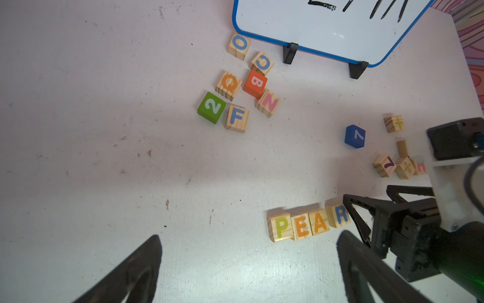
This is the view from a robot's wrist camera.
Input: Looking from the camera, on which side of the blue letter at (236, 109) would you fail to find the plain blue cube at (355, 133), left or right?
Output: left
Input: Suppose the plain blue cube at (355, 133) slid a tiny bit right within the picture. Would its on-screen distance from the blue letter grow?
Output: yes
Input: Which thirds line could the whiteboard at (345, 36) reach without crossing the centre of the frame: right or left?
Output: right
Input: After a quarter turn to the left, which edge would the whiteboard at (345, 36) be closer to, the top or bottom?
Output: top
